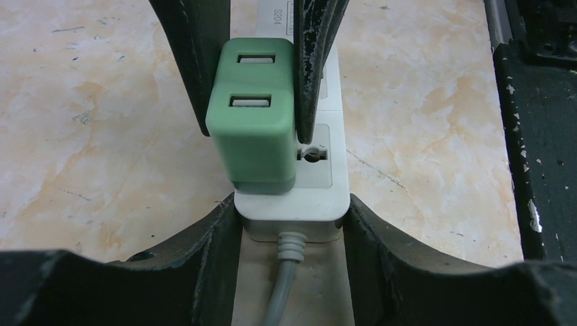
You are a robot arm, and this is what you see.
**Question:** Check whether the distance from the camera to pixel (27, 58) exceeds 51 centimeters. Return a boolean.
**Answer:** false

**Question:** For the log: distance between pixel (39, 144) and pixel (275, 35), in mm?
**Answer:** 159 millimeters

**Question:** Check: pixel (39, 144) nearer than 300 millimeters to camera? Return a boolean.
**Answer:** true

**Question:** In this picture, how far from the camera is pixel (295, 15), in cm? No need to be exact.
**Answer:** About 8 centimeters from the camera.

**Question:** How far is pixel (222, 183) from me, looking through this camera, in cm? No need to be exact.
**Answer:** The depth is 17 centimeters.

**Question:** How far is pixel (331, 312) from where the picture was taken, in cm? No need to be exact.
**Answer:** Roughly 13 centimeters from the viewpoint.

